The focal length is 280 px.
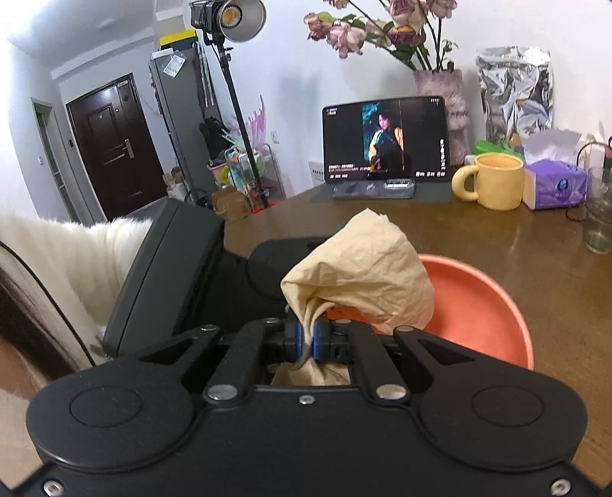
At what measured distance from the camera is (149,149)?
11.268ft

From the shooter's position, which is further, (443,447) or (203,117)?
(203,117)

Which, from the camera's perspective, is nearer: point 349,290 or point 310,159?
point 349,290

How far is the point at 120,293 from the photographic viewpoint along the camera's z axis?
0.344 ft

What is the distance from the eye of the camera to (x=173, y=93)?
2.220m

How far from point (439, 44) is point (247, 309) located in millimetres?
613

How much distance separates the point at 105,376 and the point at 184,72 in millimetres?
2923

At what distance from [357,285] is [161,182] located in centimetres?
425.2

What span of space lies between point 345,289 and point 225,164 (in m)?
2.283

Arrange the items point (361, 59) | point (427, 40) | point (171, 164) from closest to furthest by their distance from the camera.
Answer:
point (427, 40), point (361, 59), point (171, 164)

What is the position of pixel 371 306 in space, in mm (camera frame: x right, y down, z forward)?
(27, 26, 115)

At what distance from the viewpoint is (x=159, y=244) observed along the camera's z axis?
11.6 cm

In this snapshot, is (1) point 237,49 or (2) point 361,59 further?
(1) point 237,49

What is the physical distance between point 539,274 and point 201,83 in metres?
2.875

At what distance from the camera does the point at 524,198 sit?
0.383 metres

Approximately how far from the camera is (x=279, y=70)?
1.297 meters

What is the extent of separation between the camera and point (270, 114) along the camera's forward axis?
1614 mm

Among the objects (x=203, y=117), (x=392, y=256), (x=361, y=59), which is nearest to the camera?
(x=392, y=256)

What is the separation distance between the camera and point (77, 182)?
3041 millimetres

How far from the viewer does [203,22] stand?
0.711 metres

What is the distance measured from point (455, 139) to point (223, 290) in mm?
610

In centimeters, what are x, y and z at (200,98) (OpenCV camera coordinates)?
(-102.0, -138.6, 235.2)

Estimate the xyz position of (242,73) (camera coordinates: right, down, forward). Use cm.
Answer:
(-44.1, -115.6, 166.3)
